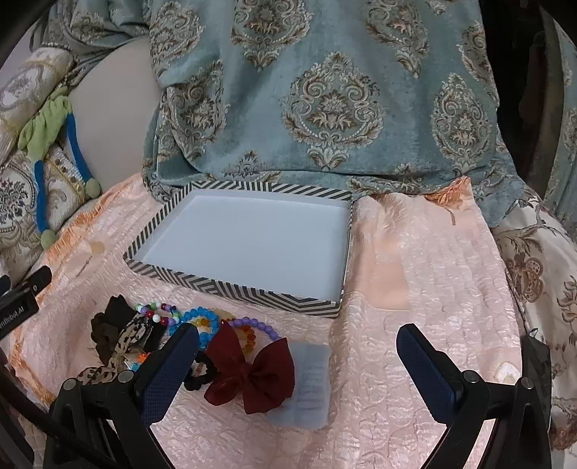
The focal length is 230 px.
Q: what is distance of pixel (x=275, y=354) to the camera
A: 0.161 m
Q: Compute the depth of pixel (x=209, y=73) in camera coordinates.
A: 0.439 m
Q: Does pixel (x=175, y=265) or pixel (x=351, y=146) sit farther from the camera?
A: Pixel (x=351, y=146)
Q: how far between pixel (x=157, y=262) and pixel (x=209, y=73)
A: 0.439 m
